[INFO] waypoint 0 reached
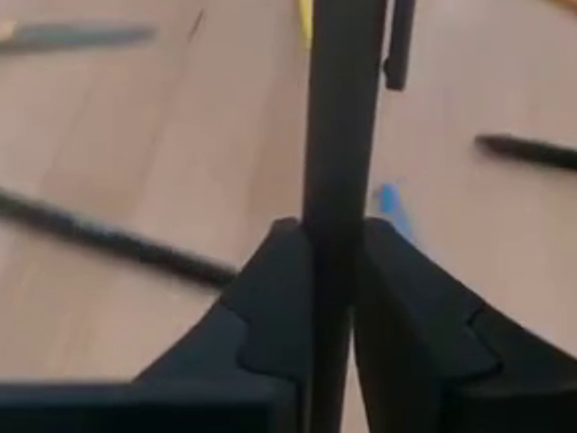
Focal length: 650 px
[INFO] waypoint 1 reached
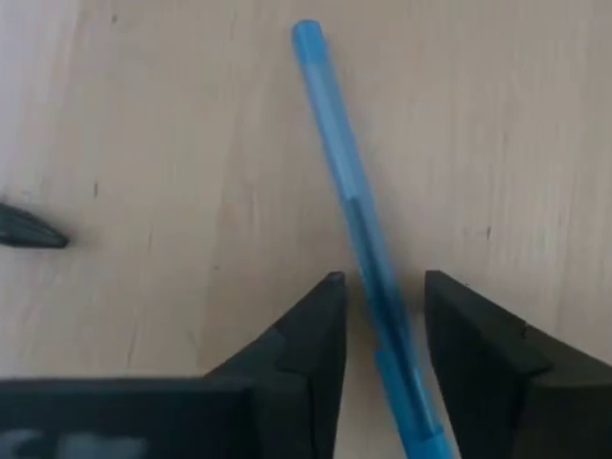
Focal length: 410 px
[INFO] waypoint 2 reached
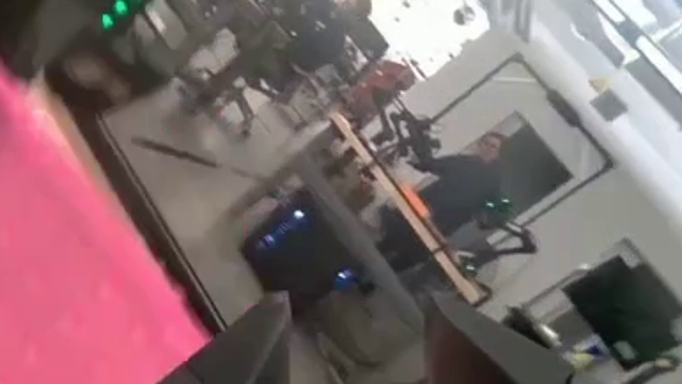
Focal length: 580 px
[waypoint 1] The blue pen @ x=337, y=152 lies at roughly 9.9cm from the camera.
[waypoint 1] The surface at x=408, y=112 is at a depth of 10.0cm.
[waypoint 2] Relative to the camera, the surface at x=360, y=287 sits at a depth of 338.8cm.
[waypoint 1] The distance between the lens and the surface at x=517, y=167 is 9.8cm.
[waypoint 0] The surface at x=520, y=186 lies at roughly 32.2cm from the camera.
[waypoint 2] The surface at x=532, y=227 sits 359.5cm from the camera.
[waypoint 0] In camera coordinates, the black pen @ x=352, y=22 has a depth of 8.5cm.
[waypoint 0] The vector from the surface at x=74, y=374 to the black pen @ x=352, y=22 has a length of 18.7cm.
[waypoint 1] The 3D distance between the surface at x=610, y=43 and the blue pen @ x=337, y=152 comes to 7.4cm.
